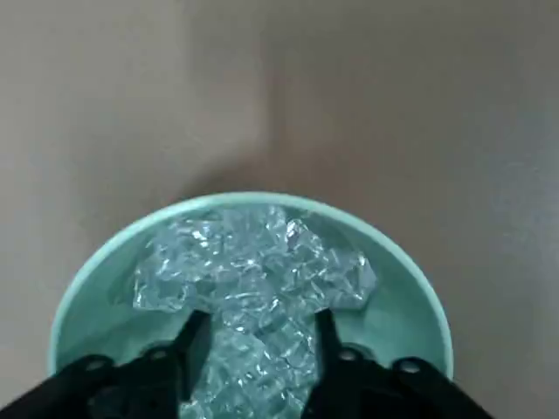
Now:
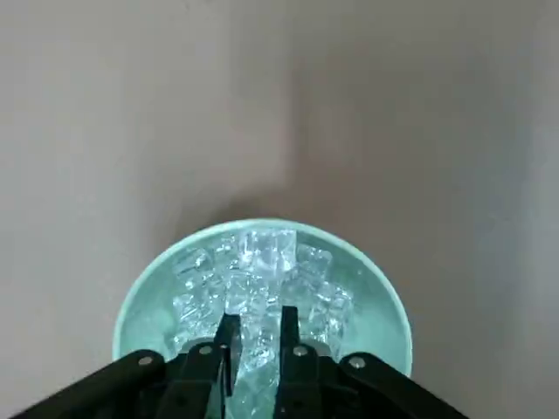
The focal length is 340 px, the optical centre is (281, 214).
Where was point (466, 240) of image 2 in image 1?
[507, 220]
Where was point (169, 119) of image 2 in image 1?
[130, 61]
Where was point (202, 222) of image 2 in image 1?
[177, 197]
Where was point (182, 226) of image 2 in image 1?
[152, 202]
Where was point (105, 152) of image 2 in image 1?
[48, 106]
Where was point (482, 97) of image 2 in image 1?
[541, 33]
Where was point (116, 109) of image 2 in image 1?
[59, 47]
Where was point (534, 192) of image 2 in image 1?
out of view
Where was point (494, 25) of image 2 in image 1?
out of view
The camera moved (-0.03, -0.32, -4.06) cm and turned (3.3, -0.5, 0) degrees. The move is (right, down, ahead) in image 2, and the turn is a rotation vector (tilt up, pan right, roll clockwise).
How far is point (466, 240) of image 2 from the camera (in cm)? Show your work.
Same point in image 1: (507, 220)
Lens distortion: small
Without the rotation = (507, 220) rotated by (-3.3, 0.5, 0) degrees = (512, 240)
Shift in x = 512 - 466 = 46 px
Pixels from centre = 512 - 281 = 231 px
Depth = (focal length * move right - pixels from centre * move ahead) / shift = (340 * (-0.03) - 231 * (-4.06)) / 46 = (-10.2 - (-937.86)) / 46 = 927.66 / 46 = 20.2 cm
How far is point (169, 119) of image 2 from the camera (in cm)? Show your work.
Same point in image 1: (130, 61)
Lens distortion: small
Without the rotation = (130, 61) rotated by (-3.3, 0.5, 0) degrees = (137, 84)
Shift in y = 84 - 119 = -35 px
Pixels from centre = 84 - 214 = -130 px
Depth = (focal length * move down - pixels from centre * move ahead) / shift = (340 * (-0.32) - (-130) * (-4.06)) / (-35) = (-108.8 - 527.8) / (-35) = -636.6 / (-35) = 18.2 cm
